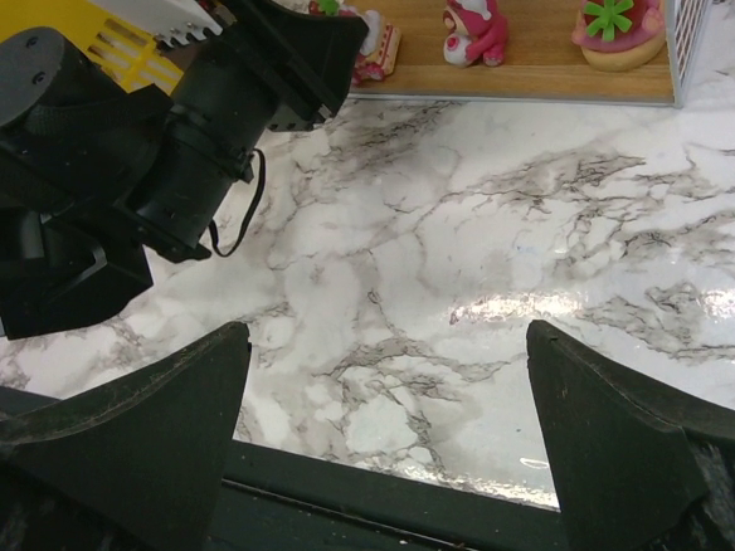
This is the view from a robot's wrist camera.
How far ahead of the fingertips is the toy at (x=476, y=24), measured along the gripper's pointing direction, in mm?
243

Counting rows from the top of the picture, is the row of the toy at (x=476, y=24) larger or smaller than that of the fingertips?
Smaller.

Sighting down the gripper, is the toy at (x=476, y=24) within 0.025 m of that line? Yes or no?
No.

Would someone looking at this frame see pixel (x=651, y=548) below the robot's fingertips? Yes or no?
Yes.

